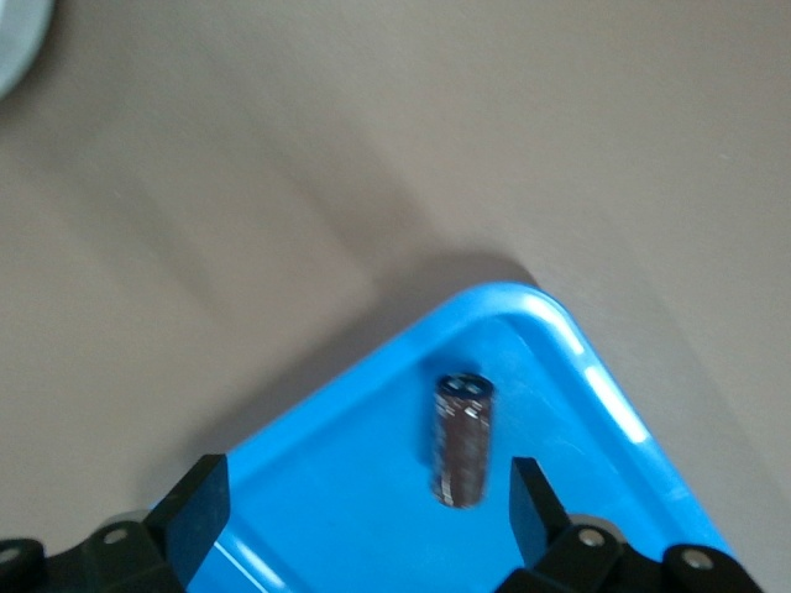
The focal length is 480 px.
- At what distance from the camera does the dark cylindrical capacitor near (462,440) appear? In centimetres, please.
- Around 22.4 cm.
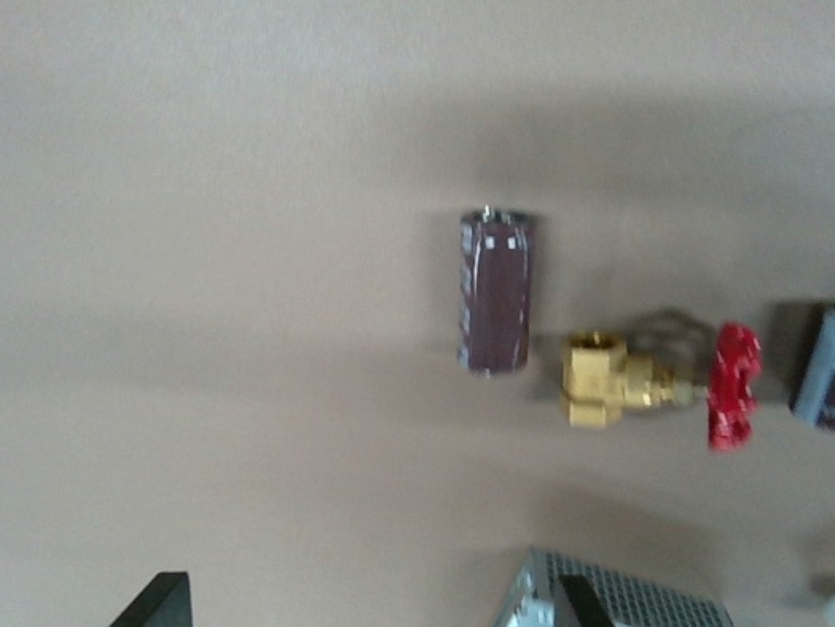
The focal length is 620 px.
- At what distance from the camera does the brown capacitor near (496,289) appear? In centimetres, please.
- Around 24.0 cm.
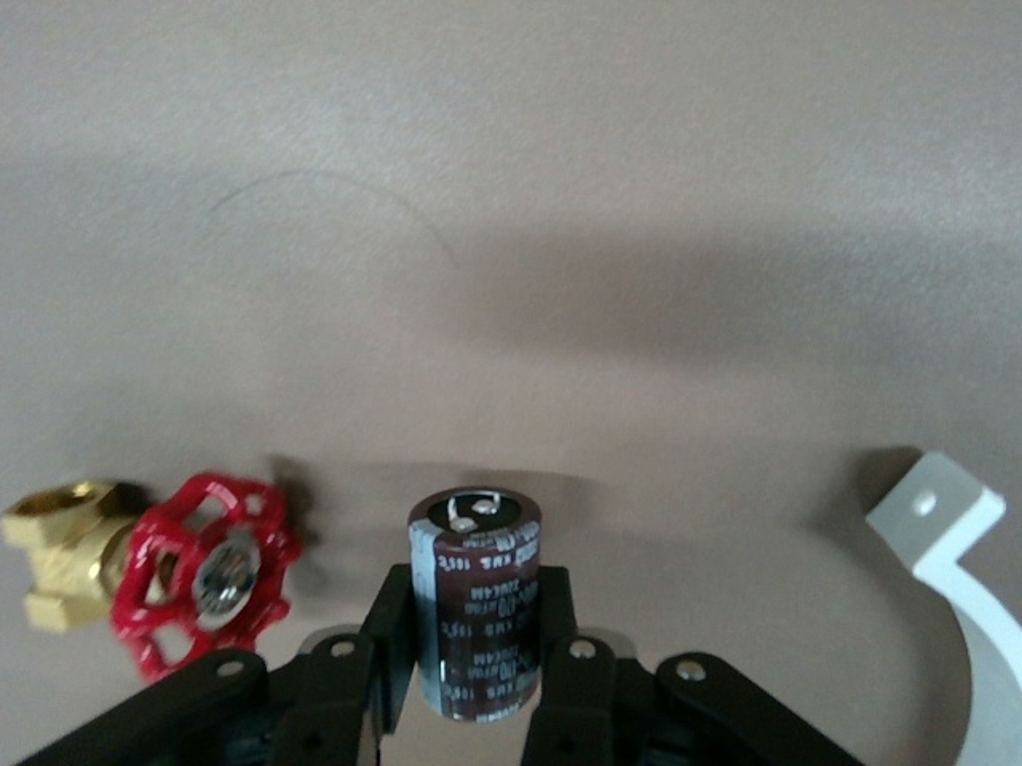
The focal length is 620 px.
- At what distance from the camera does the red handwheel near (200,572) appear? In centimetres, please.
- Around 14.3 cm.
